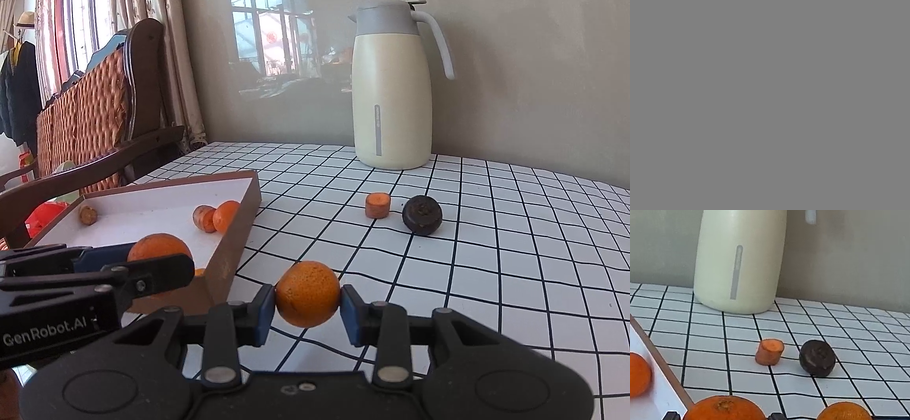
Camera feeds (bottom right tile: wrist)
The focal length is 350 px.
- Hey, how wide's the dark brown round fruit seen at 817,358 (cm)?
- ~4.4cm
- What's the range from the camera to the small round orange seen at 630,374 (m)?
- ~0.279m
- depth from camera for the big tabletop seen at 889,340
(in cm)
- ~50.7cm
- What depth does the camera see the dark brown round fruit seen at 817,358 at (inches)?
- ~14.6in
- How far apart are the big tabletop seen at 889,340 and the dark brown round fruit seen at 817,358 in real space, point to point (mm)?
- ~208mm
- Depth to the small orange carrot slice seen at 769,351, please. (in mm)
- ~377mm
